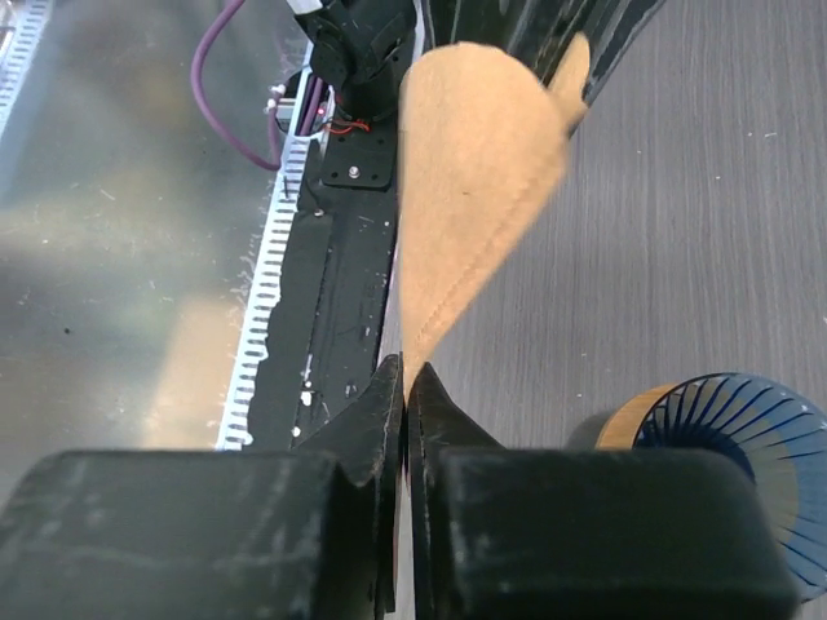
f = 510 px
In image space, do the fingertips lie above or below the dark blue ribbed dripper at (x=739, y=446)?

above

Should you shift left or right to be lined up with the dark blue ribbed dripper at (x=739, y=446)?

right

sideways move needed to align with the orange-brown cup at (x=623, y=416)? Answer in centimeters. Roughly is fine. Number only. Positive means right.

12

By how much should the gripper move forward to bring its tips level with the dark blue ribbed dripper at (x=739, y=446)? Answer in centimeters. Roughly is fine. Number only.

3

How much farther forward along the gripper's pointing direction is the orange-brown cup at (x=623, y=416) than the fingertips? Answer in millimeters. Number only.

50

